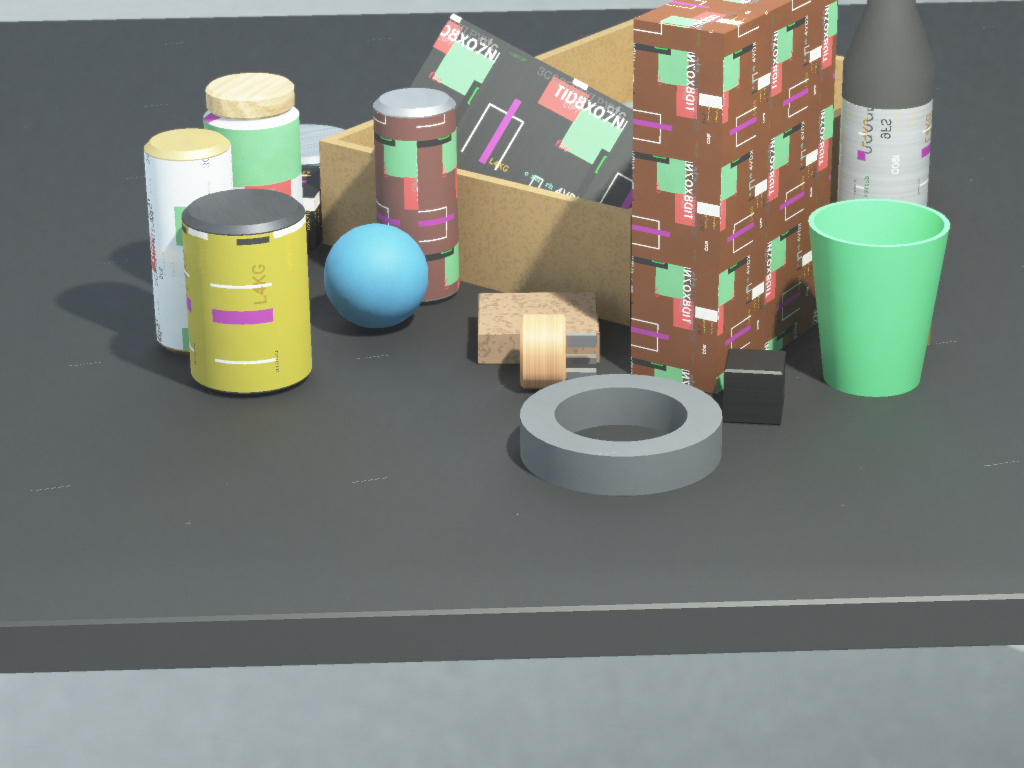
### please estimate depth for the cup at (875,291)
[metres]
About 1.56 meters

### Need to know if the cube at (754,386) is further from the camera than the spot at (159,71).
Nope

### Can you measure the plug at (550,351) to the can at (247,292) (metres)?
About 0.18 meters

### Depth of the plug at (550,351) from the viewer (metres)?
About 1.58 meters

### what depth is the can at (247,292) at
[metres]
About 1.57 meters

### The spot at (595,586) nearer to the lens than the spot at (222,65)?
Yep

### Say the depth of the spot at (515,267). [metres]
About 1.74 meters

